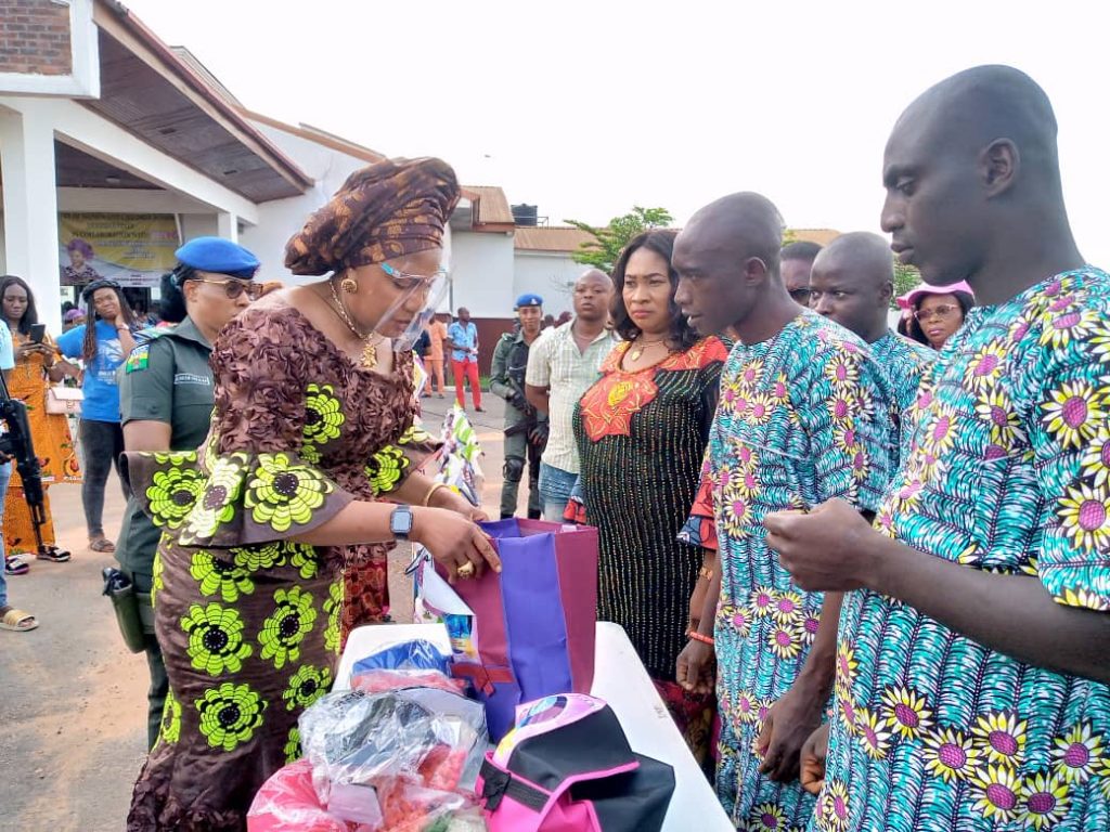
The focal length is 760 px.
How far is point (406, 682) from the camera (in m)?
1.618
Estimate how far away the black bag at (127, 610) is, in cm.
238.1
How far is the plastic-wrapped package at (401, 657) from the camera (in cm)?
178.8
